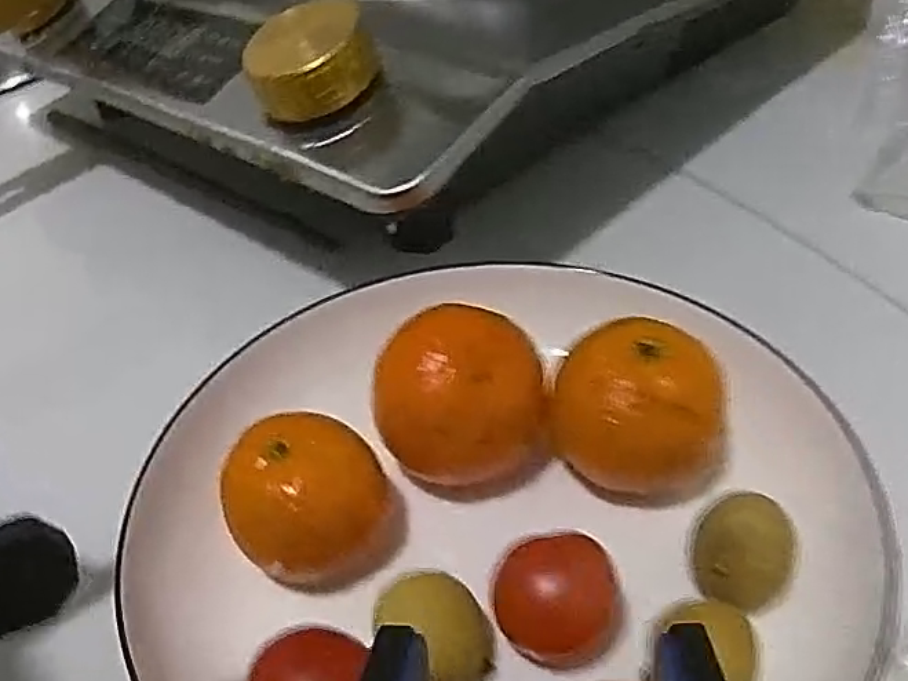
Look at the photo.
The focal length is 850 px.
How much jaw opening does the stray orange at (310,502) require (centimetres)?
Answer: 3.8 cm
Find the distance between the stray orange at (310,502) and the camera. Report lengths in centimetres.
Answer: 18.1 cm
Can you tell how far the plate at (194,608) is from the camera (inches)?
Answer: 7.3 in
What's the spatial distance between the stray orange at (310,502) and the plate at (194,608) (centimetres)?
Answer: 4.1 cm
